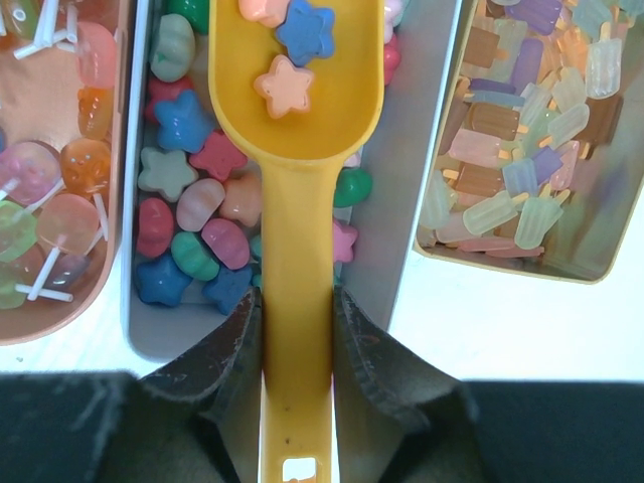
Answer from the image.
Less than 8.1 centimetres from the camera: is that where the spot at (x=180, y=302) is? No
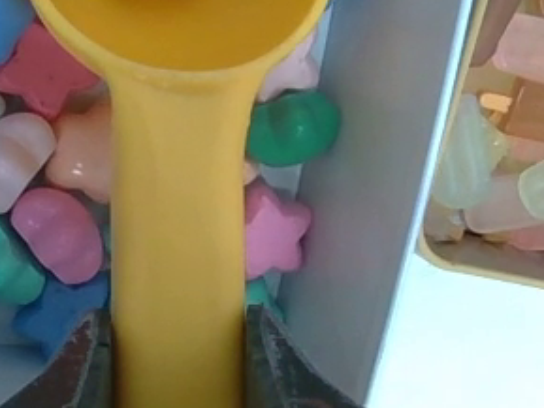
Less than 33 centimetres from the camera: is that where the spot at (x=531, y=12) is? Yes
